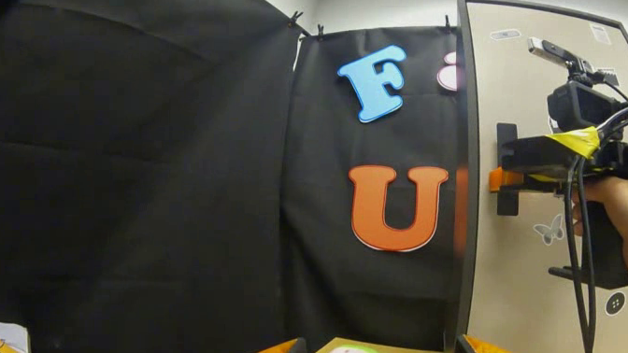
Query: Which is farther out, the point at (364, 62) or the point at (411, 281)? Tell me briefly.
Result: My answer is the point at (364, 62).
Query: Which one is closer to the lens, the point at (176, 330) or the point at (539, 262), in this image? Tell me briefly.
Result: The point at (539, 262) is in front.
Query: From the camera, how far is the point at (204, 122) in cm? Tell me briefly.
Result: Roughly 77.8 cm.
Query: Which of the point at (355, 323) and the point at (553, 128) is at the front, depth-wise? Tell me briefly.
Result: That would be the point at (553, 128).
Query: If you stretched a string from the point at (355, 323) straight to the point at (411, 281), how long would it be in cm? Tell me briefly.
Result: It's about 25.0 cm.
